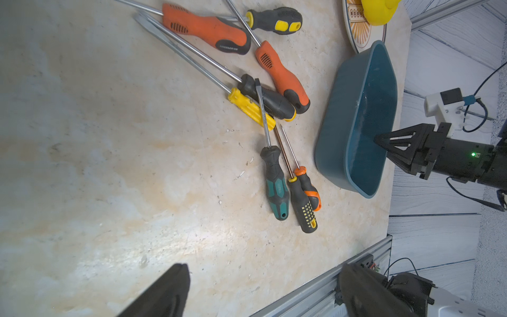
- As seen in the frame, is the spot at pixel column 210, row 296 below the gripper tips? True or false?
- True.
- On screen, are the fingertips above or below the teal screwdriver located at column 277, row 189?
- Below.
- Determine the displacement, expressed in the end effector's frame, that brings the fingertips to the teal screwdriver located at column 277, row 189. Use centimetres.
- 2.4 centimetres to the right, then 4.1 centimetres down, then 13.0 centimetres forward.
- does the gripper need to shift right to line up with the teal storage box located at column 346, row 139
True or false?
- true
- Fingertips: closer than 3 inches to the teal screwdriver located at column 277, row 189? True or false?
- false
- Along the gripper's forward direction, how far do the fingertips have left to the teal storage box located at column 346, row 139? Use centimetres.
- About 19.0 centimetres.
